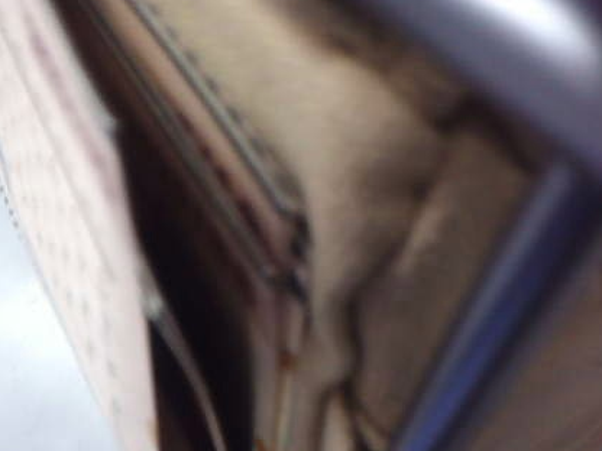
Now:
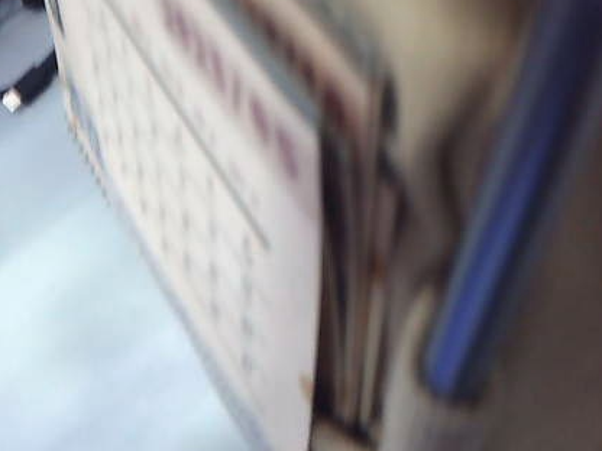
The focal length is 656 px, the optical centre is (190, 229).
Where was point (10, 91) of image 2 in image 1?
out of view
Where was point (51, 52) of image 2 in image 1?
out of view
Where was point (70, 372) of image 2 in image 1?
out of view
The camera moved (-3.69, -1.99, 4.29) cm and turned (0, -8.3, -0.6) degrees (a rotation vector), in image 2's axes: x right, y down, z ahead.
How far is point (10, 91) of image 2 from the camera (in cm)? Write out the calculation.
In image 1: out of view, so can't triangulate
Estimated depth ≈ 31.8 cm
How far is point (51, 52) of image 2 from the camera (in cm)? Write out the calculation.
In image 1: out of view, so can't triangulate
Estimated depth ≈ 32.2 cm
